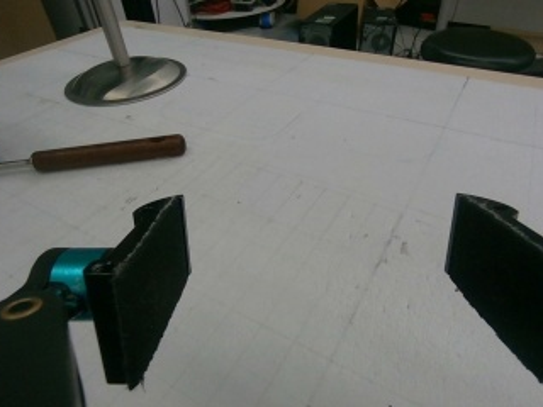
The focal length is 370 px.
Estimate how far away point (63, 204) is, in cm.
27.8
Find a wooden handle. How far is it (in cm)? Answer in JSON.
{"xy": [163, 146], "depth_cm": 31.2}
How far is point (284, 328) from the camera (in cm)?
19.2
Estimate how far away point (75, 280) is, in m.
0.072
